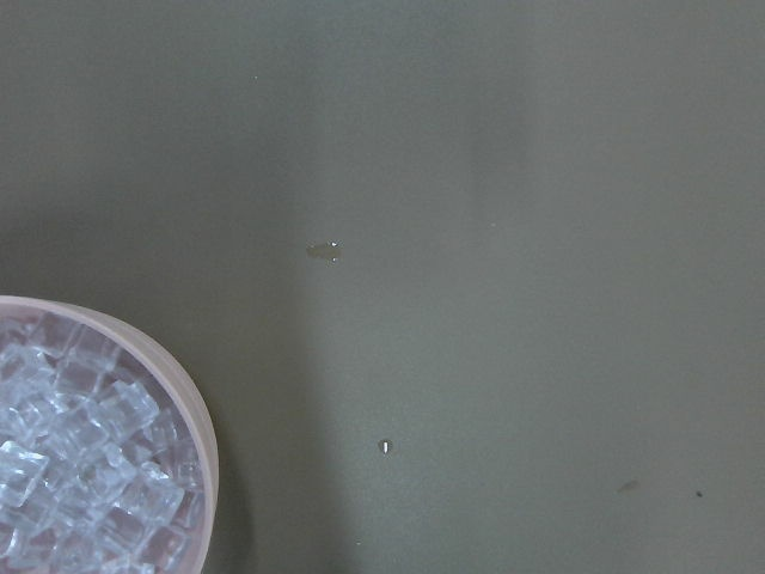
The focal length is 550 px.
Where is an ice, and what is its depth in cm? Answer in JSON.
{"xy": [132, 409], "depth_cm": 31.0}
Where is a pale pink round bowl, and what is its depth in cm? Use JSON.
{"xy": [150, 353], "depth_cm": 27.9}
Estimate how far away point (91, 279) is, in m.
0.359
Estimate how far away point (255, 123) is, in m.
0.352
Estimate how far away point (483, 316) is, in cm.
36.6
